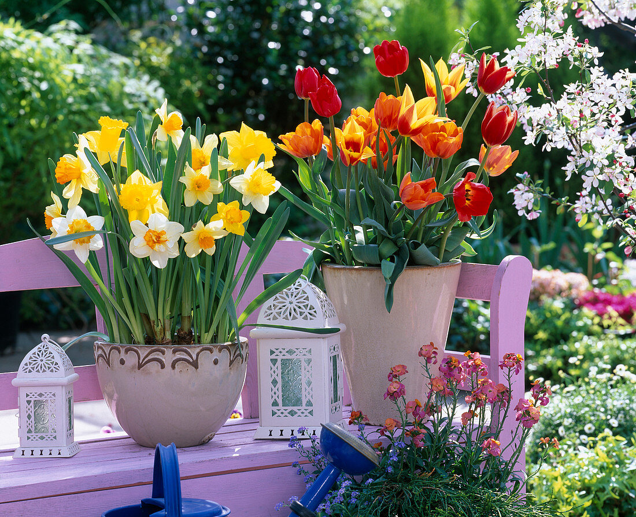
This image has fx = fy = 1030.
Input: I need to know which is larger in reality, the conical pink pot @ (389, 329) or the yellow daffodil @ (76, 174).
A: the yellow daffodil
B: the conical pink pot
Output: B
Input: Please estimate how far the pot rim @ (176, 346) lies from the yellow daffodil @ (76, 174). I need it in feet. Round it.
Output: 1 foot
